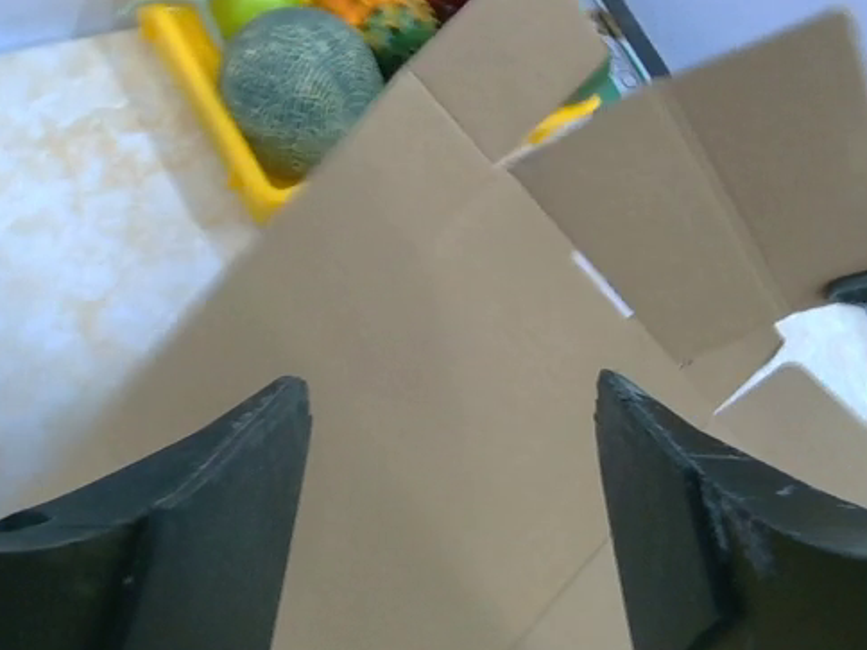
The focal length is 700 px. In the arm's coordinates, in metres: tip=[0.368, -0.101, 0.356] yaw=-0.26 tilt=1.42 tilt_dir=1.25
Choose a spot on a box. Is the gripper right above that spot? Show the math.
Box: pixel (418, 283)
Spot straight below the gripper: (236, 600)
Gap right in the picture ≈ 0.023 m
Gap up in the picture ≈ 0.086 m
Picture right, in the arm's axes = (cos(yaw), sin(yaw)) = (cos(-0.26), sin(-0.26)) = (0.966, -0.257)
Picture up, in the arm's axes = (-sin(yaw), cos(yaw)) = (0.257, 0.966)
Move = gap right × picture right + gap up × picture up = 0.023 × (0.966, -0.257) + 0.086 × (0.257, 0.966) = (0.044, 0.077) m
Goal = tip + move = (0.368, -0.101) + (0.044, 0.077) = (0.412, -0.024) m
Length of the move = √(0.044² + 0.077²) = 0.089 m
Lined up (within 0.02 m)? 0.089 ≥ 0.02, so no
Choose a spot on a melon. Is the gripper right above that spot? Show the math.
Melon: pixel (301, 76)
Spot straight below the gripper: (236, 600)
Gap right in the picture ≈ -0.023 m (measured parallel to the ground, though from here the point appears right of the landing spot)
Gap up in the picture ≈ 0.311 m
Picture right, in the arm's axes = (cos(yaw), sin(yaw)) = (cos(-0.26), sin(-0.26)) = (0.966, -0.257)
Picture up, in the arm's axes = (-sin(yaw), cos(yaw)) = (0.257, 0.966)
Move = gap right × picture right + gap up × picture up = -0.023 × (0.966, -0.257) + 0.311 × (0.257, 0.966) = (0.058, 0.306) m
Goal = tip + move = (0.368, -0.101) + (0.058, 0.306) = (0.426, 0.205) m
Length of the move = √(0.058² + 0.306²) = 0.311 m
Lined up (within 0.02 m)? 0.311 ≥ 0.02, so no
